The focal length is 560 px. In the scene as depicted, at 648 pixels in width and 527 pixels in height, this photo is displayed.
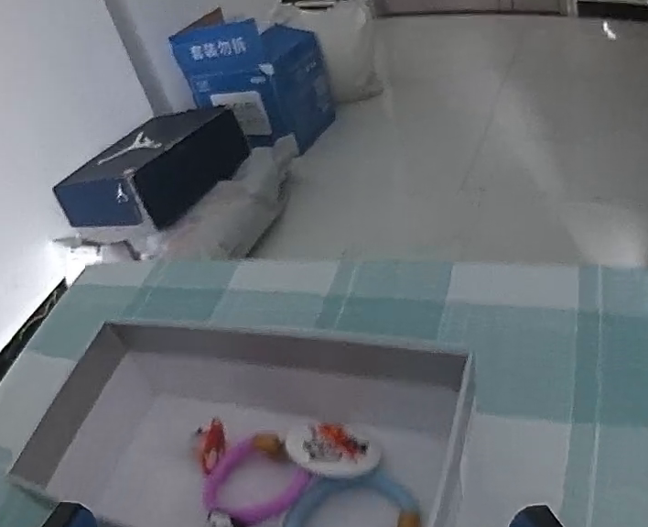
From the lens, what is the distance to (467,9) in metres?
2.21

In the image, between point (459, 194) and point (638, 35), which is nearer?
point (459, 194)

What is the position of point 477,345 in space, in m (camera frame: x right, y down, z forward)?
(0.078, 0.040, 0.276)

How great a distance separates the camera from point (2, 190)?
38.38 inches

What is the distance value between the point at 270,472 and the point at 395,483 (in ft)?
0.20

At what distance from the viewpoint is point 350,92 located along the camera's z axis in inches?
62.52

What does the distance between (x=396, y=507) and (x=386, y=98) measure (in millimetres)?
1511

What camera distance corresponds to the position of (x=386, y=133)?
1.43 metres

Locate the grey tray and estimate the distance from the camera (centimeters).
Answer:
(451, 452), 16.8 centimeters

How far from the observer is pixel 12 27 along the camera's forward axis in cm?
94.3

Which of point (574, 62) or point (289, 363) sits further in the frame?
point (574, 62)

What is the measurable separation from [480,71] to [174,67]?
0.91 m

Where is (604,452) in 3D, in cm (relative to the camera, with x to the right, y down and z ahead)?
(12.2, 7.7, 21.1)

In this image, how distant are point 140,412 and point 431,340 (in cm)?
16.1

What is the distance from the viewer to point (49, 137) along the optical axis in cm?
106.5

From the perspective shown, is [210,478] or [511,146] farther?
[511,146]

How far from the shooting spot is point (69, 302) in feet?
1.31

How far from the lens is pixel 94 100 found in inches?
45.77
